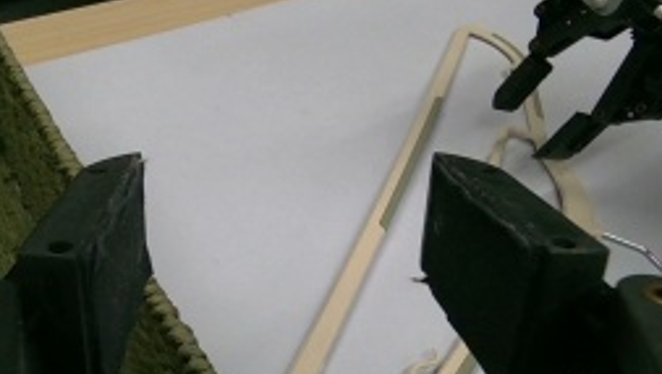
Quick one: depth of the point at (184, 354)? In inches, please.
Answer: Approx. 5.6 in.
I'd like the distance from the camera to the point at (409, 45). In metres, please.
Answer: Approx. 0.516 m.
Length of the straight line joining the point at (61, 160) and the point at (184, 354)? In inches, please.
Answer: Approx. 3.4 in.
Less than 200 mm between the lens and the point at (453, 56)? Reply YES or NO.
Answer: NO.
